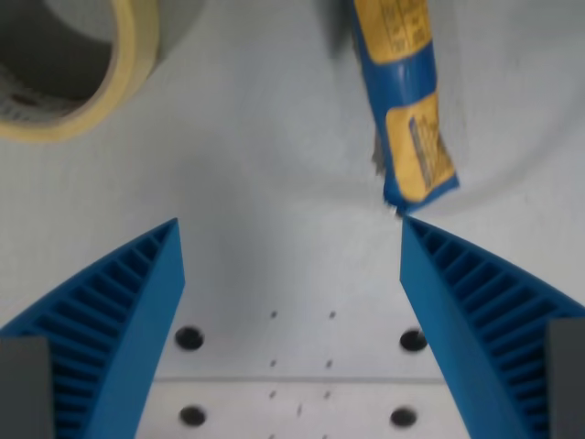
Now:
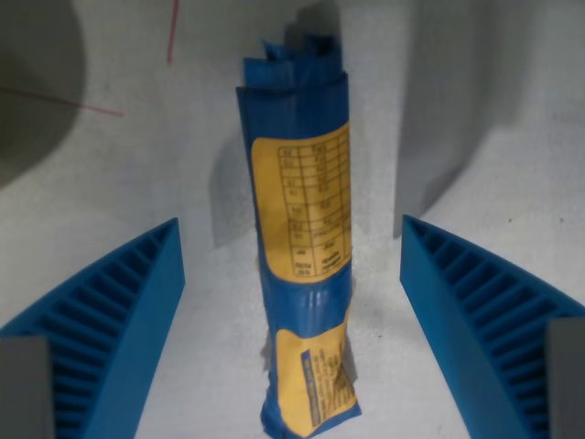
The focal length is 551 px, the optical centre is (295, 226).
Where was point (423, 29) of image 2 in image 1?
out of view
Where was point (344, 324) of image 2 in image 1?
[436, 95]
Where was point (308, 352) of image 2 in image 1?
[413, 118]
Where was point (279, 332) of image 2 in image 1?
[387, 114]
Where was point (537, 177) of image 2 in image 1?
out of view
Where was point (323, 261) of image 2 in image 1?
[413, 35]
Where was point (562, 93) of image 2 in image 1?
out of view
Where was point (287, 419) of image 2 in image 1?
[404, 188]
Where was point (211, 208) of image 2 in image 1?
[315, 38]
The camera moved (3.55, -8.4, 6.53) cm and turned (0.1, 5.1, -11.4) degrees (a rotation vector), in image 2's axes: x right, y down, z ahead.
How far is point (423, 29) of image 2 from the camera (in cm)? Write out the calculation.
Same point in image 1: out of view, so can't triangulate
Depth by eye ≈ 18.4 cm
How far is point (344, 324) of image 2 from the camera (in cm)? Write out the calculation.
Same point in image 1: (436, 95)
Lens distortion: small
With the camera's turn undone = (436, 95) rotated by (-0.1, -5.1, 11.4) degrees = (407, 124)
Shift in y = 124 − 324 = -200 px
Pixels from centre = 124 − 226 = -102 px
Depth = (focal length × move down − pixels from centre × move ahead) ÷ shift = (551 × (-8.4) − (-102) × 6.53) ÷ (-200) = (-4628.4 − (-666.06)) ÷ (-200) = -3962.34 ÷ (-200) = 19.8 cm
